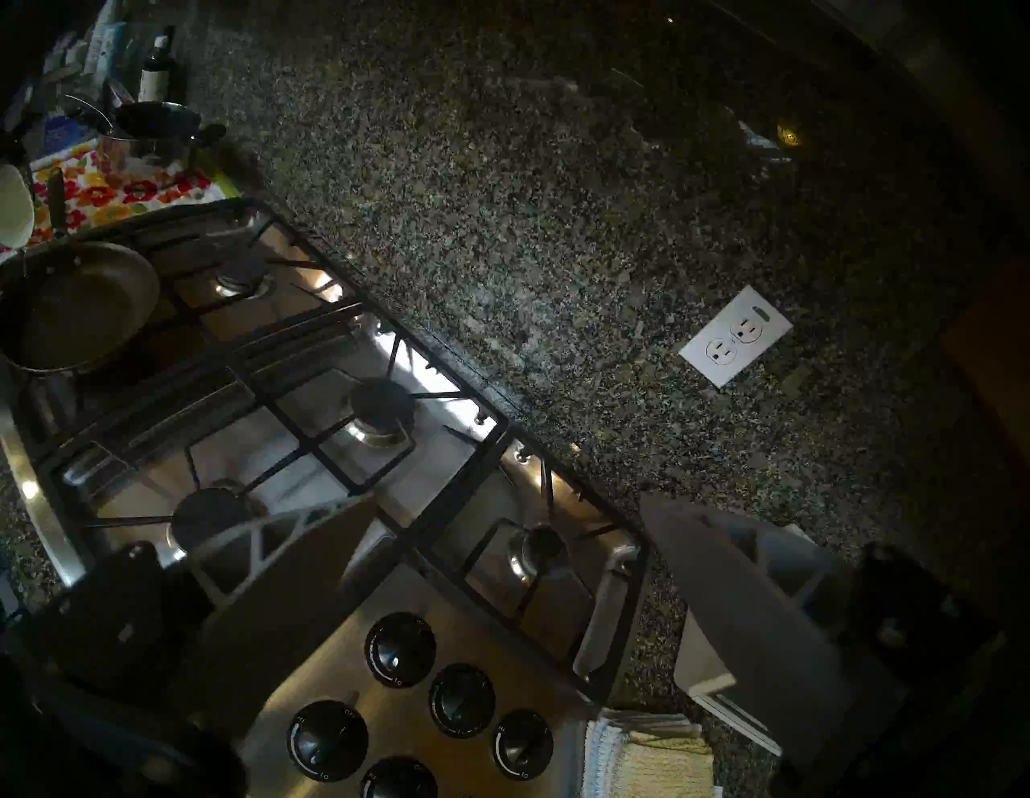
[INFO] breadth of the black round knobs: 66 millimeters
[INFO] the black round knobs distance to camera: 339 millimeters
